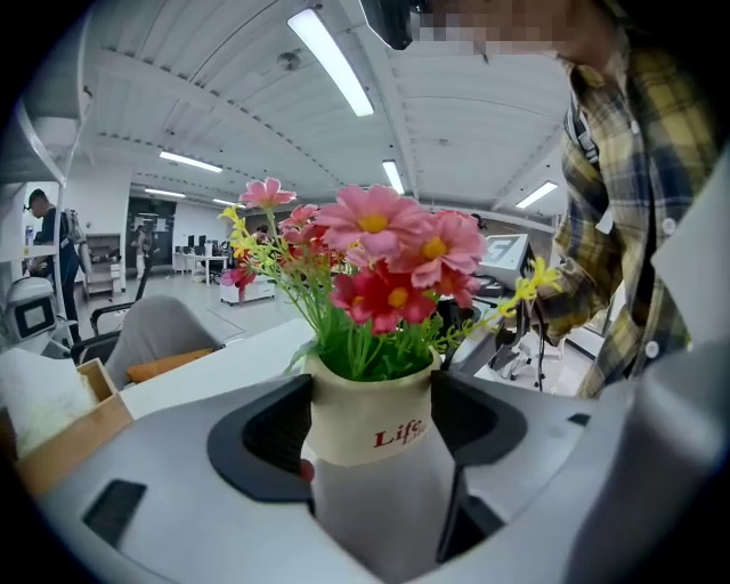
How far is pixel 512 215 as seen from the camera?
3543 mm

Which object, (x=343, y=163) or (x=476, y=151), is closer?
(x=476, y=151)

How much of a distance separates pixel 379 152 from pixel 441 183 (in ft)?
5.163

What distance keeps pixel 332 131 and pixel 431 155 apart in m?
1.653

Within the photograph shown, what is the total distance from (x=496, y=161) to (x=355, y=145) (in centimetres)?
235.6

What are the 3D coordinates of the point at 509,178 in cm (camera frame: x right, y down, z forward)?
(265.3, -211.3, 233.7)

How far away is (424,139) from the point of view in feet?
6.571

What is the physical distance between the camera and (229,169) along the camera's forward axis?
2819 mm

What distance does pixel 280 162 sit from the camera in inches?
112.12

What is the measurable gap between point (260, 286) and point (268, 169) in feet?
8.684

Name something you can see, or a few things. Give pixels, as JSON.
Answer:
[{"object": "cream pot", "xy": [371, 416]}]

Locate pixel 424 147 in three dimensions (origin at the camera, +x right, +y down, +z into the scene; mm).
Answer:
(907, -2279, 2195)

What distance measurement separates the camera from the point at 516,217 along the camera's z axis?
138.64 inches

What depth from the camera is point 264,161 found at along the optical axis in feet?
9.006

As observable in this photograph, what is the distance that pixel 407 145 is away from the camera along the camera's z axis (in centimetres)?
210.4

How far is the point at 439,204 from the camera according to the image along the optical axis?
3.932m
